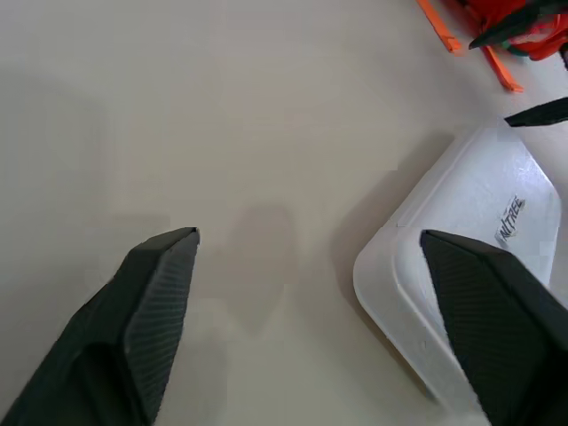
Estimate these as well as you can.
- the spot at pixel (456,351) depth estimate: 8.2 cm.
- lens-to-spot at pixel (272,240) distance: 14.8 cm.
- box in view: Yes.
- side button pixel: Side button not found.
